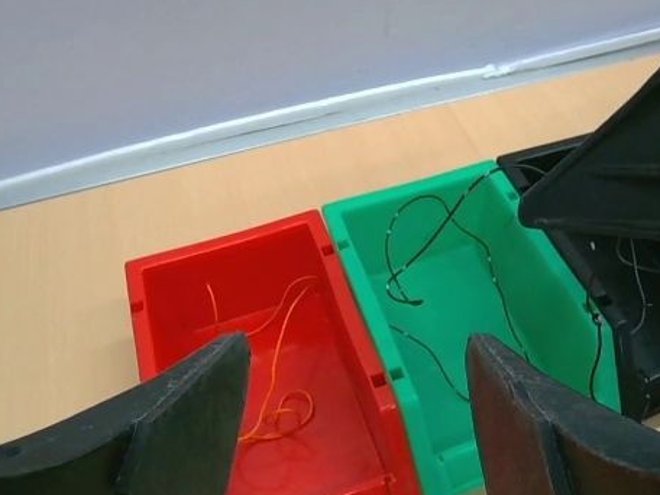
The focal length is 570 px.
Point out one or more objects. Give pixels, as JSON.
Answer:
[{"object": "red bin", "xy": [188, 346]}]

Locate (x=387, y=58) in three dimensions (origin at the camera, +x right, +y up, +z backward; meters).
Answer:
(0.054, 0.175, -0.532)

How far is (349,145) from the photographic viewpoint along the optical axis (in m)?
0.502

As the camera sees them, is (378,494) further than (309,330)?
No

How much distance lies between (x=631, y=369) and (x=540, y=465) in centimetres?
25.0

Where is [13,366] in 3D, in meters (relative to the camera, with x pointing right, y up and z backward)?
(-0.212, -0.081, -0.393)

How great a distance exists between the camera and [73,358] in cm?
39.4

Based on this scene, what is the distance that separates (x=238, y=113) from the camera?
0.535 meters

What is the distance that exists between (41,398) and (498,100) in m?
0.443

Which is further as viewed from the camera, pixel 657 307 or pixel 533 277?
pixel 657 307

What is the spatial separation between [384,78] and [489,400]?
470 millimetres

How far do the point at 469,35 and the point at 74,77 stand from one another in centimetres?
34.5

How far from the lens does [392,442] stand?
0.274 meters

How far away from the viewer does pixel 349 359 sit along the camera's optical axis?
33.3 cm

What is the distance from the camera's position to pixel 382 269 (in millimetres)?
407

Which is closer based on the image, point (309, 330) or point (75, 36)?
point (309, 330)

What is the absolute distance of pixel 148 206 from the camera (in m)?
0.475

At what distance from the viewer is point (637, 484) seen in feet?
0.166
